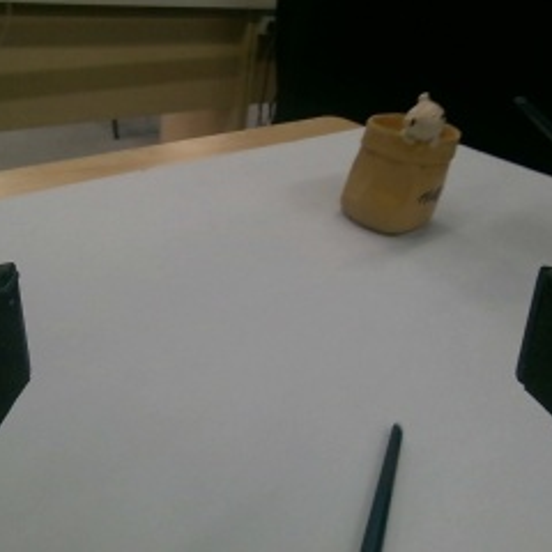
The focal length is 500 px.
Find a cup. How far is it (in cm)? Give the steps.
Position in the image: (399, 173)
Edges: (378, 230), (426, 93)
Span in pixels = sqrt((426 - 378)^2 + (230 - 93)^2) = 145 px
Real span ≈ 10.4 cm
Distance from the camera = focal length * real span / span in pixels = 500 * 10.4 / 145 = 35.9 cm
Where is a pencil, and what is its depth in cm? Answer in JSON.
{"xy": [382, 488], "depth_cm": 19.9}
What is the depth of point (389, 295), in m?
0.327
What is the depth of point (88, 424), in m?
0.220
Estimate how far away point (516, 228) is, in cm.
43.2
